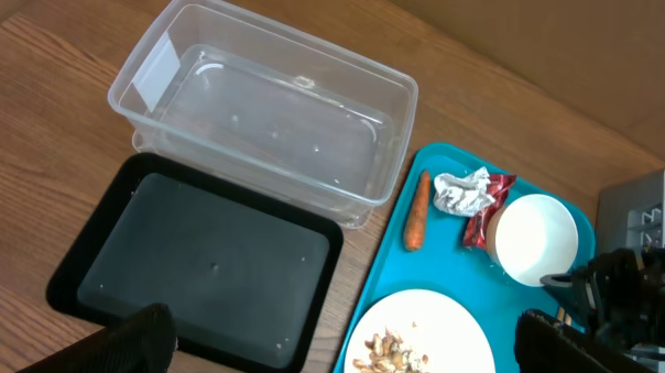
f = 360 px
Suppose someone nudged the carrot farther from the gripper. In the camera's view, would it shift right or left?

right

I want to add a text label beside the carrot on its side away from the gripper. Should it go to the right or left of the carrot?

right

